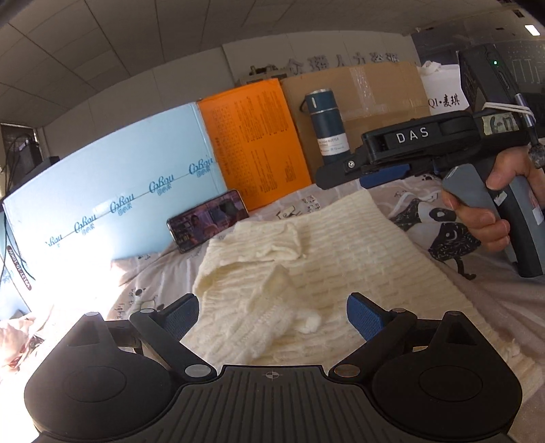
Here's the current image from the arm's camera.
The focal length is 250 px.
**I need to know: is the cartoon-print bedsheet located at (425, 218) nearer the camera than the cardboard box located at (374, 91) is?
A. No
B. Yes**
B

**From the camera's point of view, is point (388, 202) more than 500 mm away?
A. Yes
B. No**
B

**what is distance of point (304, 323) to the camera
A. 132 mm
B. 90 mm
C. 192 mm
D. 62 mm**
C

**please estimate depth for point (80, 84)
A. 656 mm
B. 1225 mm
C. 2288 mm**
C

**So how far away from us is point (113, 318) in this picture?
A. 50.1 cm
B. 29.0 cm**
B

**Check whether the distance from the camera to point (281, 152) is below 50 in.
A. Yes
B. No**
A

